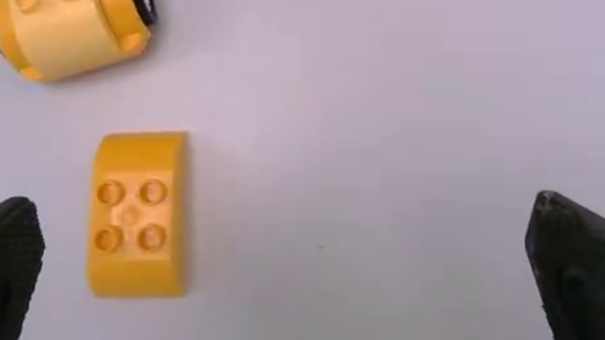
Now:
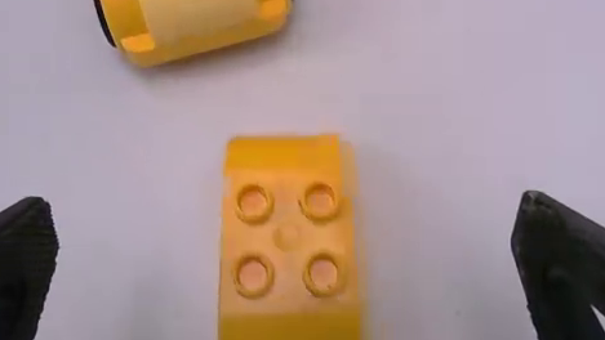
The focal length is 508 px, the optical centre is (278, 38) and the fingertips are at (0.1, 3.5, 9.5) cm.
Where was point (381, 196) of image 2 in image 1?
[213, 171]
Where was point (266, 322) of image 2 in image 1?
[115, 268]
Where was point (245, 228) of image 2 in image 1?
[104, 209]
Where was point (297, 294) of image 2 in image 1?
[134, 251]
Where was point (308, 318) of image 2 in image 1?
[140, 265]
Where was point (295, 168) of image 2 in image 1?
[138, 170]
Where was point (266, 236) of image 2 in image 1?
[117, 214]
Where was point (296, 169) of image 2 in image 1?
[138, 170]
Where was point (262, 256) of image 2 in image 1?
[114, 228]
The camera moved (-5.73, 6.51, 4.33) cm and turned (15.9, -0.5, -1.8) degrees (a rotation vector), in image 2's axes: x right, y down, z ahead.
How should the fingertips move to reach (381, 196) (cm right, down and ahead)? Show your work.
In image 1: (213, 171)
Lens distortion: small
Corrected for the turn = (213, 171) rotated by (-15.9, 0.5, 1.8) degrees = (203, 335)
Shift in x = 203 - 381 = -178 px
Pixels from centre = 203 - 278 = -75 px
Depth = (focal length * move right - pixels from centre * move ahead) / shift = (508 * (-5.73) - (-75) * 4.33) / (-178) = (-2910.84 - (-324.75)) / (-178) = -2586.09 / (-178) = 14.5 cm
Right of the camera = (x - centre x) * depth / focal length = (381 - 278) * 14.5 / 508 = 2.9 cm
Down from the camera = (y - centre y) * depth / focal length = (196 - 38) * 14.5 / 508 = 4.5 cm
From the fingertips = (right, down, depth) - fingertips = (2.9, 4.5, 14.5) - (0.1, 3.5, 9.5) = (2.8, 1.0, 5.0) cm
Between the fingers? no
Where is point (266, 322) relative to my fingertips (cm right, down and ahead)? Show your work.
In image 1: (115, 268)
Lens distortion: small
Corrected for the turn = (115, 268) rotated by (-15.9, 0.5, 1.8) degrees = (78, 460)
Shift in x = 78 - 266 = -188 px
Pixels from centre = 78 - 278 = -200 px
Depth = (focal length * move right - pixels from centre * move ahead) / shift = (508 * (-5.73) - (-200) * 4.33) / (-188) = (-2910.84 - (-866)) / (-188) = -2044.84 / (-188) = 10.9 cm
Right of the camera = (x - centre x) * depth / focal length = (266 - 278) * 10.9 / 508 = -0.3 cm
Down from the camera = (y - centre y) * depth / focal length = (322 - 38) * 10.9 / 508 = 6.1 cm
From the fingertips = (right, down, depth) - fingertips = (-0.3, 6.1, 10.9) - (0.1, 3.5, 9.5) = (-0.4, 2.6, 1.4) cm
Between the fingers? no
